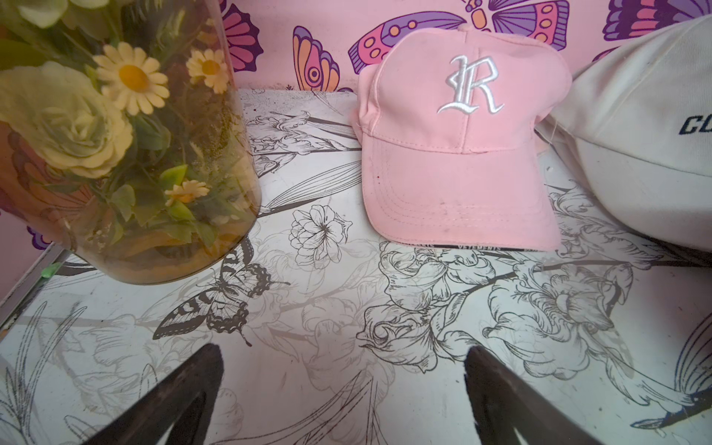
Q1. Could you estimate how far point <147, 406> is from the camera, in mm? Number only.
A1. 66

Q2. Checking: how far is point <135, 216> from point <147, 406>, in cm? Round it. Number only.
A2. 11

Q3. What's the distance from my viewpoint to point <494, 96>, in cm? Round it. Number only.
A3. 18

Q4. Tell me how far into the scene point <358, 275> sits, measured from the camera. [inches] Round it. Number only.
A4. 8

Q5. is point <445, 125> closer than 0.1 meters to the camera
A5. no

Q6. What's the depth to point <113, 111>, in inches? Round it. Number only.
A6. 4

